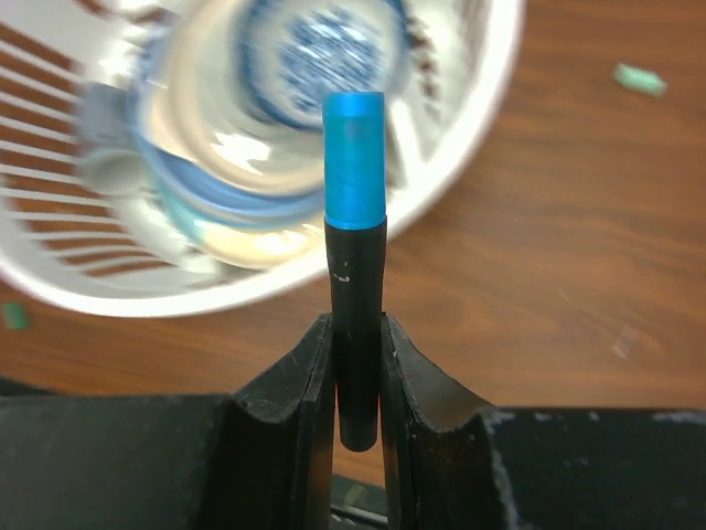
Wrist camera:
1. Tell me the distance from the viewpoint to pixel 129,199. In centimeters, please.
43 centimeters.
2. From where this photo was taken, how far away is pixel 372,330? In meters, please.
0.12 meters.
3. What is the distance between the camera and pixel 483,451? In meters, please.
0.03 meters.
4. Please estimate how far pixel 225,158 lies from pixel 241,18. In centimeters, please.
10 centimeters.
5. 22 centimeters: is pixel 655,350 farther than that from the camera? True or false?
True.
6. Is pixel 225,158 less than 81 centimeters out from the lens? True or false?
True.
